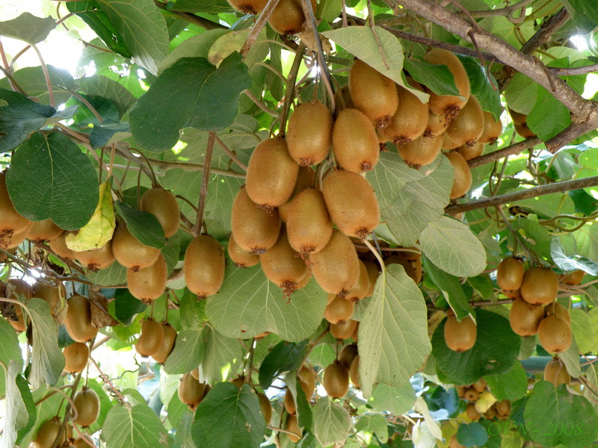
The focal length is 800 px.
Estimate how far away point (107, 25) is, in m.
0.806
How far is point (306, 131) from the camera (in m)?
0.632
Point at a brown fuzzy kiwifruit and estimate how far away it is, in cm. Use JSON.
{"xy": [351, 203], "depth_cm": 62.9}
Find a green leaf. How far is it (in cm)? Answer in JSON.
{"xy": [392, 331], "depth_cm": 79.3}
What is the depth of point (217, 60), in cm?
66.8
